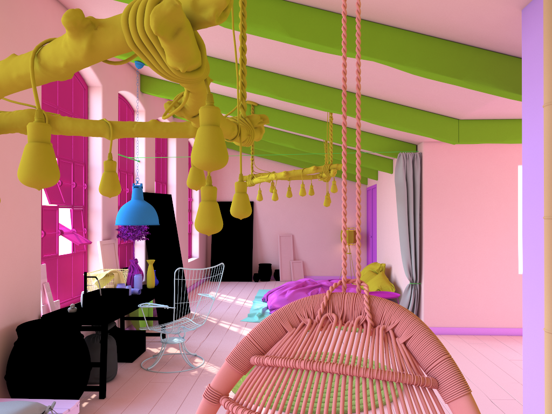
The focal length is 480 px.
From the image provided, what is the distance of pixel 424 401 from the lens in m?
1.03

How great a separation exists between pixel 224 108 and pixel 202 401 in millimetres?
6941

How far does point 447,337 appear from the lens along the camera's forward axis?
23.3 feet

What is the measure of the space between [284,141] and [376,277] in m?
3.27

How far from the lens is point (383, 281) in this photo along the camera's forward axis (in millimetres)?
9082

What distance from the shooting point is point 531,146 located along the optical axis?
282 centimetres

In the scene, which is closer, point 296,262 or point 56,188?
point 56,188

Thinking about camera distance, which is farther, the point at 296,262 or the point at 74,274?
the point at 296,262

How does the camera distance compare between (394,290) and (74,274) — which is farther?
(394,290)

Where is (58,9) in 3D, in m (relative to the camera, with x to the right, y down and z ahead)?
(-2.35, -2.19, 5.17)

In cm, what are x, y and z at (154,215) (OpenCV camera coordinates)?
(-147, 4, 577)

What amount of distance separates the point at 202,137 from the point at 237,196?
0.95 m

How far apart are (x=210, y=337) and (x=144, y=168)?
306cm

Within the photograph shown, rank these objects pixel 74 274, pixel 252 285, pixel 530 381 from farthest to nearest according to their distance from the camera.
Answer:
1. pixel 252 285
2. pixel 74 274
3. pixel 530 381

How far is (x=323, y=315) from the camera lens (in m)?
1.24

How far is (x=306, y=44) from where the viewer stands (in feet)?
12.2

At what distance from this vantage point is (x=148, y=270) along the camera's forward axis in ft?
21.4

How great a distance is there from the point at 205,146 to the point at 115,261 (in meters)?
5.70

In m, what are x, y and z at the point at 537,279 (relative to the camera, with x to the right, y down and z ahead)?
(1.50, 0.38, 2.75)

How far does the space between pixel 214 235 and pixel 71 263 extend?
292 inches

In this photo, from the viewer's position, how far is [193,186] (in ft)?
8.03

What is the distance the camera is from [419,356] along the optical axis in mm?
1098

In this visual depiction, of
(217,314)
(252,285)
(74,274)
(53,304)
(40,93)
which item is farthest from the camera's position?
(252,285)
